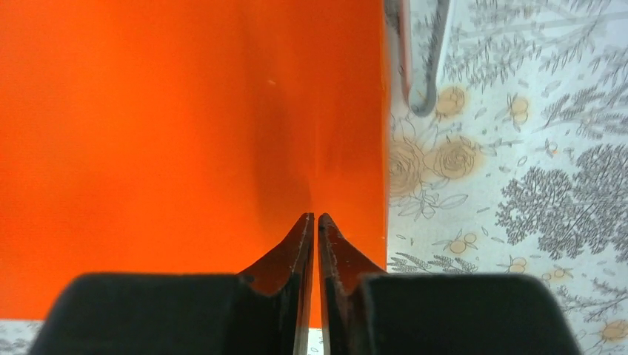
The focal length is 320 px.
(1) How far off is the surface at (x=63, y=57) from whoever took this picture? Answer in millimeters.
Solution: 194 millimeters.
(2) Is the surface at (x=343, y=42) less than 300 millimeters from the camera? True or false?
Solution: True.
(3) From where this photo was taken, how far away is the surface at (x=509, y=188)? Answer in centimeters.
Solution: 22.3 centimeters.
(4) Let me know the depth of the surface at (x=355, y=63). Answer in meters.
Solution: 0.181 meters.
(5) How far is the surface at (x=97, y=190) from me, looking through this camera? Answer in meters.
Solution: 0.214 meters.
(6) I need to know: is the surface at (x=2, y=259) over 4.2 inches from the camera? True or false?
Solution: True.
